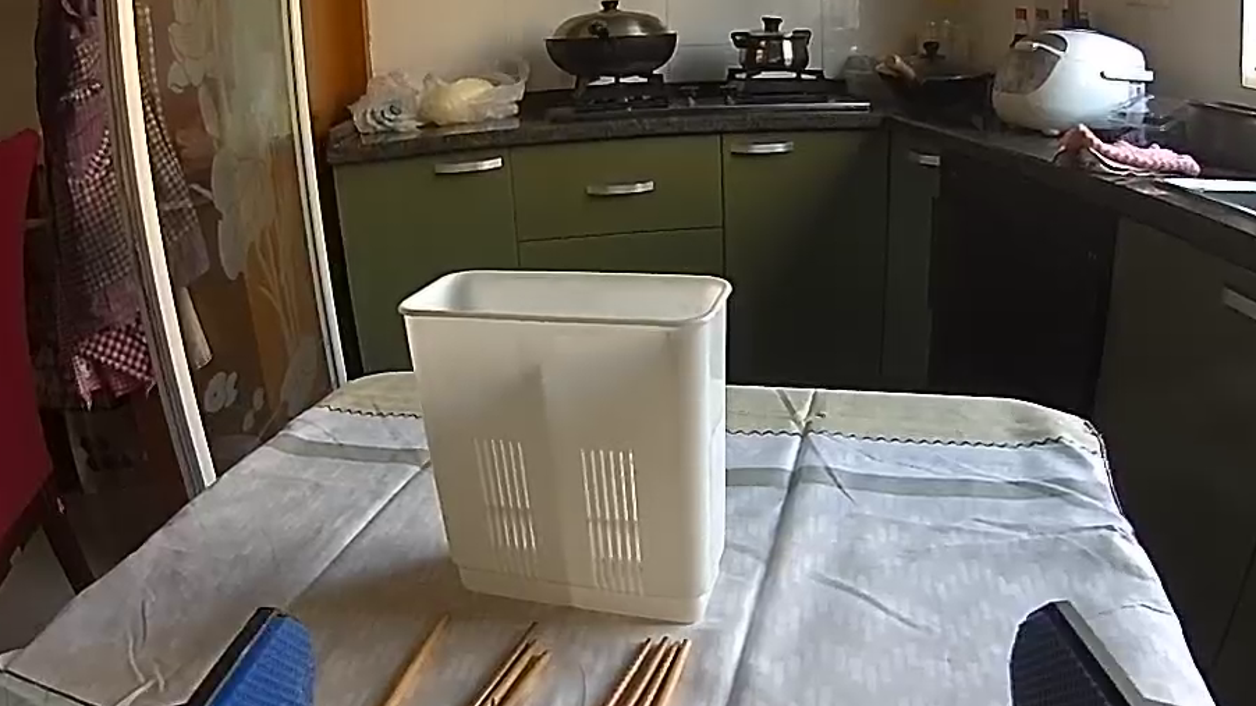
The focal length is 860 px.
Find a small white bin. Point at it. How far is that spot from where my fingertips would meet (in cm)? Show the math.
Where the fingertips would meet: pixel (659, 621), depth ~ 12.9 cm
Small white bin: pixel (570, 391), depth ~ 36.4 cm
Forward = object depth - fingertip depth = 36.4 - 12.9 = 23.5 cm
Right of the fingertips ~ -3.6 cm
Down from the fingertips ~ -3.4 cm
Distance = sqrt(forward**2 + right**2 + down**2) = sqrt(23.5**2 + (-3.6)**2 + (-3.4)**2) = 24.0 cm
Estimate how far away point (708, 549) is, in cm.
39.1
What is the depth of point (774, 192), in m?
1.904
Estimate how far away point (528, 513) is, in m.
0.400
